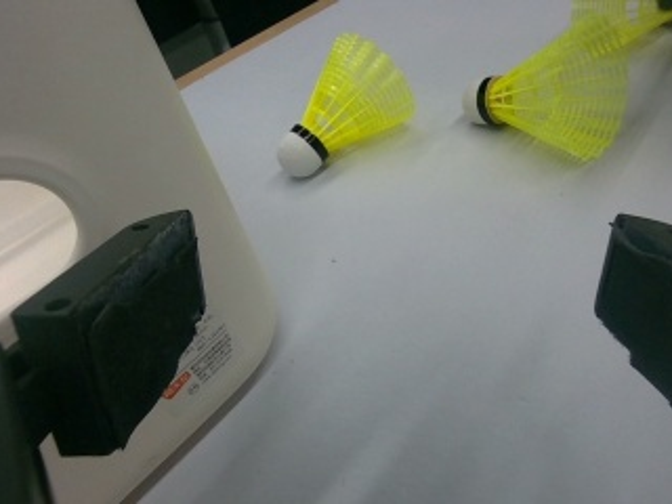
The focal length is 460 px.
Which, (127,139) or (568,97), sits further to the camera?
(568,97)

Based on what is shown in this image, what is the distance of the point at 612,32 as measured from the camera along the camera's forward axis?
208mm

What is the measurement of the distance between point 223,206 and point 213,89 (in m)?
0.31

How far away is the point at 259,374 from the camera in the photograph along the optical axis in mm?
178

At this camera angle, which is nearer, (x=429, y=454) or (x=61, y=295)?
(x=61, y=295)

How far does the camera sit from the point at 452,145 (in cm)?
25.8

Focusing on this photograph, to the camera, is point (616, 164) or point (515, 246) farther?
point (616, 164)

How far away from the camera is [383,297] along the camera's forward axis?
0.623 ft

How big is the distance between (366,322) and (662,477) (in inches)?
4.18

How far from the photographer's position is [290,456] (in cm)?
15.0

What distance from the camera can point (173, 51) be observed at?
1.75m

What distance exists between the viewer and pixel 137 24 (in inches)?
4.56

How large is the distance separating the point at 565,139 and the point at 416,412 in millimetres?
159

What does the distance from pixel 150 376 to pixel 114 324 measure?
0.01m

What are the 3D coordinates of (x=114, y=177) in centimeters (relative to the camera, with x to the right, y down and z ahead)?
(-5.3, -1.8, 11.4)

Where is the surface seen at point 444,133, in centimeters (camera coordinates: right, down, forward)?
(6.5, -7.1, 27.0)

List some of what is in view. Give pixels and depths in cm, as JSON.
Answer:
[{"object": "white plastic bin", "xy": [82, 127], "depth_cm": 11.1}]

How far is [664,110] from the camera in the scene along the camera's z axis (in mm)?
232
